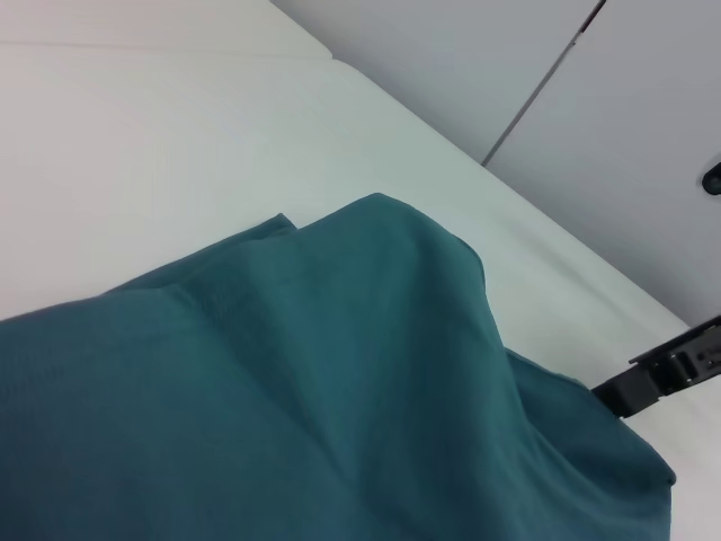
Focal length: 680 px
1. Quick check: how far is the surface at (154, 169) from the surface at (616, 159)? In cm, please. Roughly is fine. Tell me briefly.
Measured point to point, the surface at (154, 169) and the surface at (616, 159) are 50 centimetres apart.
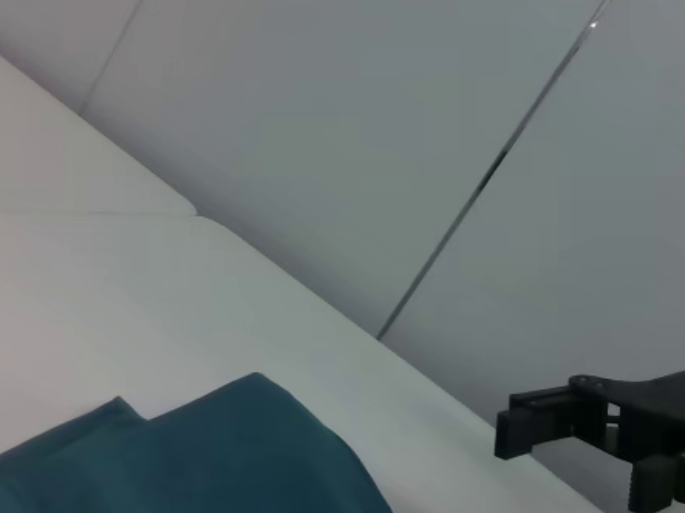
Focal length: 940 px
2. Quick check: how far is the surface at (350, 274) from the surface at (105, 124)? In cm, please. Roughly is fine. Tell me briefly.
Measured point to point, the surface at (350, 274) and the surface at (105, 124) are 30 centimetres apart.
